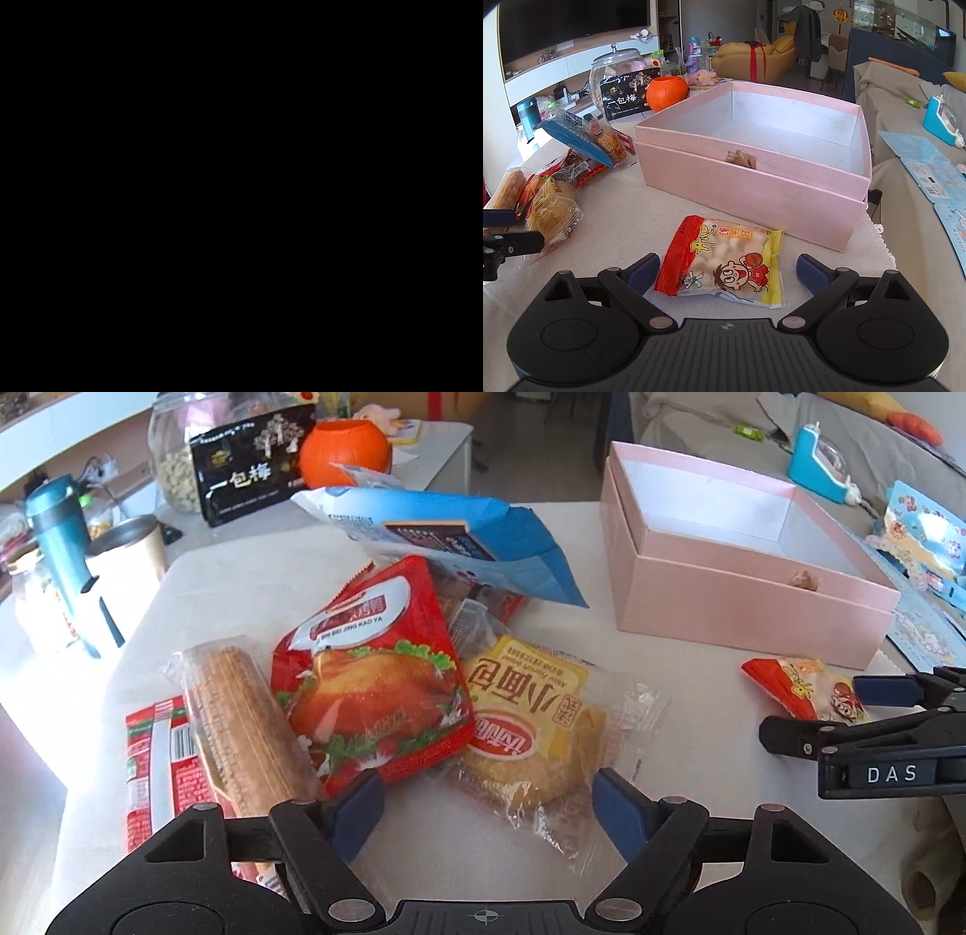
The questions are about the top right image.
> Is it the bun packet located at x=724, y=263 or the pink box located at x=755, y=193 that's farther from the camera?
The pink box
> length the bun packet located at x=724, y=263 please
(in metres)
0.069 m
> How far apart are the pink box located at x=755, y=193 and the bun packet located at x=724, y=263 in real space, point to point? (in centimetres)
5.8 cm
